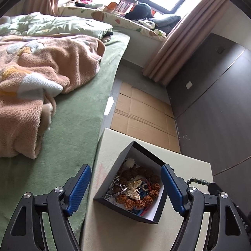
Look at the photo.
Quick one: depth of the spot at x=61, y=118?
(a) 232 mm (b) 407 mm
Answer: (a) 232 mm
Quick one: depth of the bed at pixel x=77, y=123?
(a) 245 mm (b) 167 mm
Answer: (a) 245 mm
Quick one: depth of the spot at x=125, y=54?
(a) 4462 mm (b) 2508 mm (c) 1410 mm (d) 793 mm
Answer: (c) 1410 mm
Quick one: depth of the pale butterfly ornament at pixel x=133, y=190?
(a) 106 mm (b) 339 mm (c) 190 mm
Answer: (c) 190 mm
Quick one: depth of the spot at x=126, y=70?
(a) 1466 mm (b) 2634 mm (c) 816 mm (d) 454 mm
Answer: (a) 1466 mm
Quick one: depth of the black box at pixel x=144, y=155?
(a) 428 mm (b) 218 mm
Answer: (b) 218 mm
